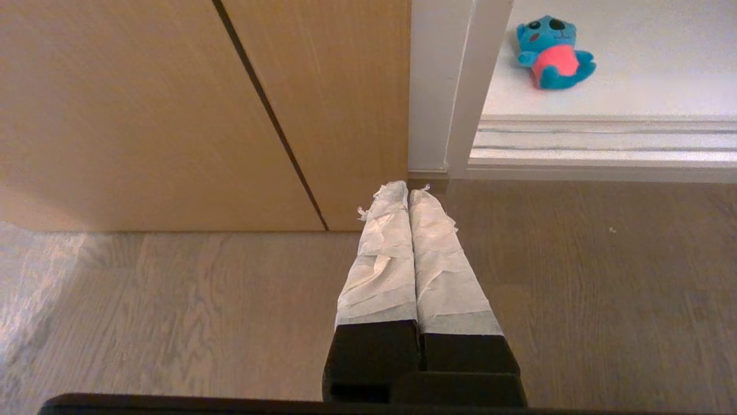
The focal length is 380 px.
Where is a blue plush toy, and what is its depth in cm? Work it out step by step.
Position in the image: (561, 65)
Endpoints: (528, 66), (575, 37)
Apparent size = √((575 − 528)² + (66 − 37)²) = 55 px
True size ≈ 10.5 cm
Depth = focal length × true size / apparent size = 380 × 10.5 / 55 = 72.5 cm
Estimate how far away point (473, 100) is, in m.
0.563
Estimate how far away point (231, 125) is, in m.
0.434
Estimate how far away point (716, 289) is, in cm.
65.3
